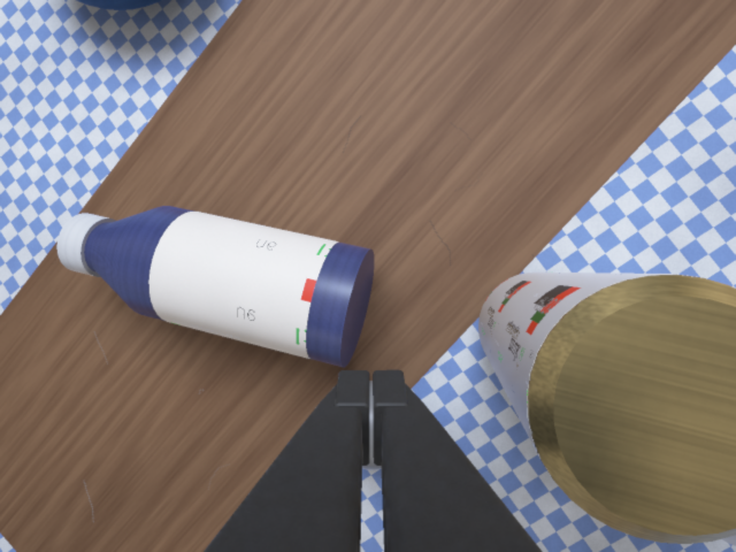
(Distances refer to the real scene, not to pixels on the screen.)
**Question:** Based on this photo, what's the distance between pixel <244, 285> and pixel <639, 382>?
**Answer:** 5.6 in

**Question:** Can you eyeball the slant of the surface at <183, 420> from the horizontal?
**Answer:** 0 deg

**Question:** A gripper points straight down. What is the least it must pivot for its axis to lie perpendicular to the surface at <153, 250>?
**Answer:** 15 deg

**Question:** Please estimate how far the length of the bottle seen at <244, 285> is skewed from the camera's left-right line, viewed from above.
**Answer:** 12 deg

